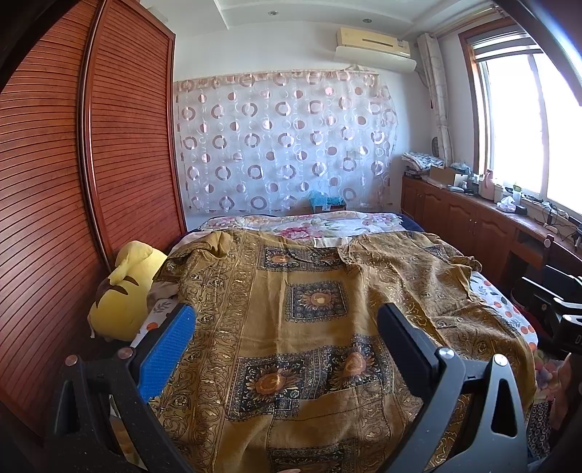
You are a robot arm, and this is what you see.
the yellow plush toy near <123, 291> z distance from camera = 48.6 cm
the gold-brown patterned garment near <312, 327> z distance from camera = 28.8 cm
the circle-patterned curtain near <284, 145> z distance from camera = 194.3 cm
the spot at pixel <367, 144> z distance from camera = 192.9 cm
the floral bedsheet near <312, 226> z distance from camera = 133.2 cm
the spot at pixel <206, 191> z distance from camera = 207.6 cm
